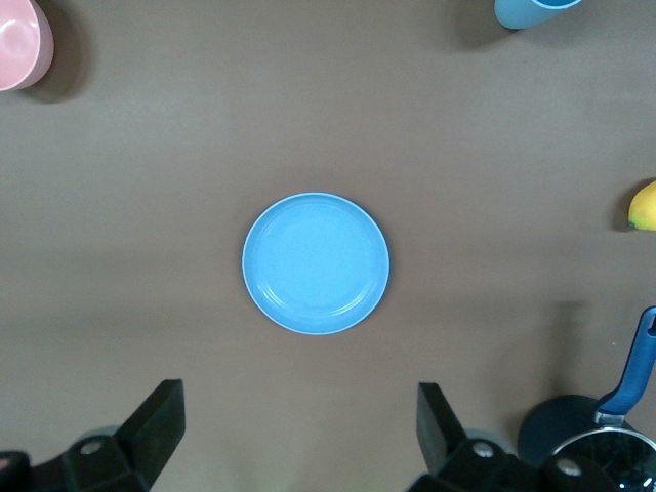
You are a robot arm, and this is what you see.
Operator: How far does the camera sit from the blue plate at x=317, y=263 (cm)?
Robot: Approximately 55.6 cm
Operator: From the camera's point of view, is the spot at x=595, y=391 more than 40 cm away? Return a boolean.
Robot: True
Operator: Where along the depth axis is the spot at x=314, y=310, counting from the camera (cm)?
Robot: Approximately 56.8 cm
Operator: What's the z-distance of the spot at x=31, y=174 from the camera (cm)?
Robot: Approximately 55.1 cm
Operator: Need depth of the spot at x=567, y=416 from the camera. Report lengths in cm.
Robot: Approximately 55.5 cm
